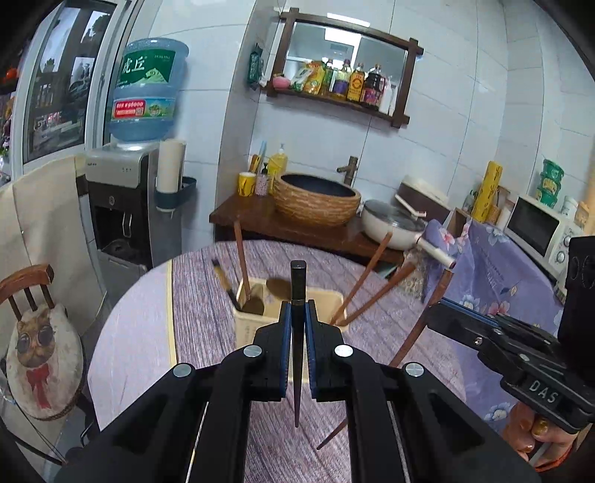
The point at column 354, row 297 or the point at column 425, row 219, which one's closer? Return JSON.
Answer:
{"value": "point at column 354, row 297"}
How far is the point at column 172, row 147 from me, looking through this camera, in cm? Return JSON.
Answer:
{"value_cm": 56.2}
I want to know how far the point at column 354, row 297 is from the point at column 190, row 97. Use cm. Return JSON.
Answer:
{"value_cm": 90.3}
is the point at column 221, row 359 closer than 50 centimetres to the camera
Return JSON.
Answer:
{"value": true}
